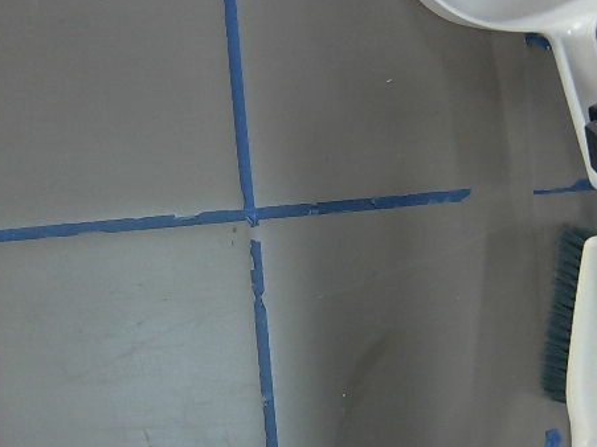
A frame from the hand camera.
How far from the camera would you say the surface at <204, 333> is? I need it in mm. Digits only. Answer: 513
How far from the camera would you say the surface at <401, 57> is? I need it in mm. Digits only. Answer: 510
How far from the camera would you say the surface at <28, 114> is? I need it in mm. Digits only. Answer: 507
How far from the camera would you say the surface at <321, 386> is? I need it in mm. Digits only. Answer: 516
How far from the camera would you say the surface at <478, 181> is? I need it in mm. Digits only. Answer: 513
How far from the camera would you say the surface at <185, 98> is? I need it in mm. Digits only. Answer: 509
